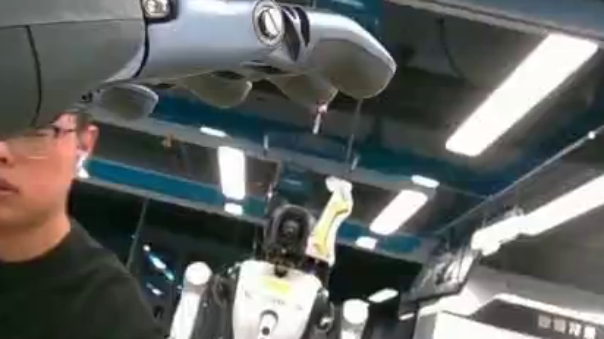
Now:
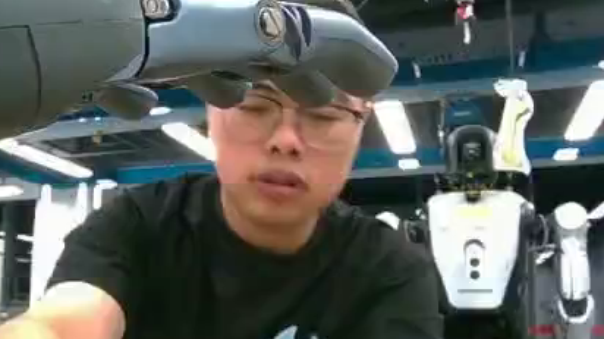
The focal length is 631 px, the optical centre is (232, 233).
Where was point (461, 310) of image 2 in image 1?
out of view
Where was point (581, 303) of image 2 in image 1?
out of view
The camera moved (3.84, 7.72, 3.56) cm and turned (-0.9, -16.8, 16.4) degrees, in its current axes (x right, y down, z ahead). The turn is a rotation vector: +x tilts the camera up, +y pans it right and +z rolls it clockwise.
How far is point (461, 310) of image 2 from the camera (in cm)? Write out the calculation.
Match in image 1: out of view, so can't triangulate
Estimated depth ≈ 202.5 cm
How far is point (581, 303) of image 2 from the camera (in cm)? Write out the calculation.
Match in image 1: out of view, so can't triangulate
Estimated depth ≈ 191.8 cm
